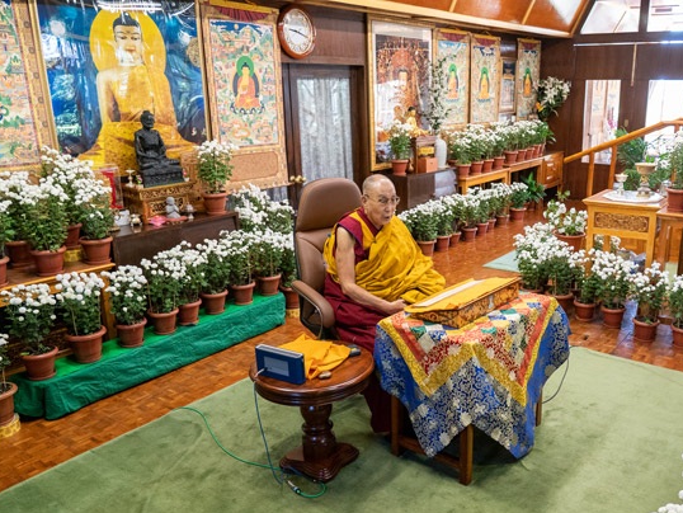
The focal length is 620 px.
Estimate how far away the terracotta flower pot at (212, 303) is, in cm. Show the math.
Endpoints: (200, 295), (227, 295)
Actual span: about 19.0 cm
Span in the image = 227 - 200 = 27 px
Distance from the camera = focal length * actual span / span in the image = 620 * 19.0 / 27 = 436.3 cm
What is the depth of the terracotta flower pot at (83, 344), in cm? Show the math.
Endpoints: (67, 341), (106, 330)
Actual span: about 23.8 cm
Span in the image = sqrt((106 - 67)^2 + (341 - 330)^2) = 41 px
Distance from the camera = focal length * actual span / span in the image = 620 * 23.8 / 41 = 359.9 cm
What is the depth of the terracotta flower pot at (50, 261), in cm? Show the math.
Endpoints: (31, 252), (65, 252)
Actual span: about 20.4 cm
Span in the image = 65 - 31 = 34 px
Distance from the camera = focal length * actual span / span in the image = 620 * 20.4 / 34 = 372.0 cm
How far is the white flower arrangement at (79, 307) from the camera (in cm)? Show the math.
Endpoints: (79, 272), (79, 335)
Actual span: about 37.0 cm
Span in the image = 335 - 272 = 63 px
Distance from the camera = focal length * actual span / span in the image = 620 * 37.0 / 63 = 364.1 cm
